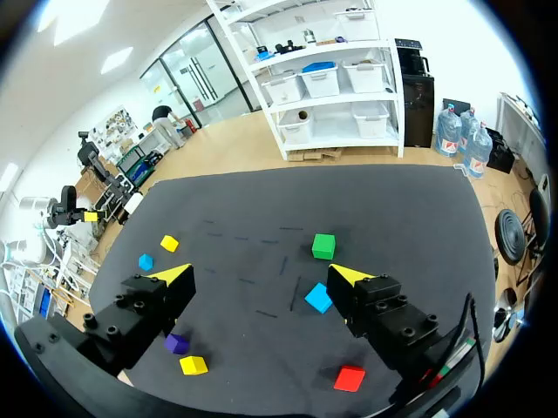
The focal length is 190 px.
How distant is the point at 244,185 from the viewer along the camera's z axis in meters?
0.490

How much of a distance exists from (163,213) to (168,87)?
394.4cm

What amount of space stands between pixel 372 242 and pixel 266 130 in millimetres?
2398

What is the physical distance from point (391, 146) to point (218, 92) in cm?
320.9

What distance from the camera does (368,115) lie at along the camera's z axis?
1.173 m

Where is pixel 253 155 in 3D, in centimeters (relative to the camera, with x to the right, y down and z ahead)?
(-16.0, -54.3, 205.5)

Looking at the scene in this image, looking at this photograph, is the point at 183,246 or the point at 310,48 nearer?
the point at 183,246

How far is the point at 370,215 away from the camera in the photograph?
0.960 feet

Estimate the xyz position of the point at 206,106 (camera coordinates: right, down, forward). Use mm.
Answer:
(-1304, -2058, 3401)

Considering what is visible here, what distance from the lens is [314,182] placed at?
0.400 metres

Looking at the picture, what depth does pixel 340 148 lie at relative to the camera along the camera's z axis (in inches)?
59.26

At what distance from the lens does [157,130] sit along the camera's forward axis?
11.005 feet

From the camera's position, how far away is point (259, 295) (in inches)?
10.79

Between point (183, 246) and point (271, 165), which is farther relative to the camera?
point (271, 165)

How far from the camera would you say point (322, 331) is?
0.200 meters

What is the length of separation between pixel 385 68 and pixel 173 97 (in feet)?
13.027
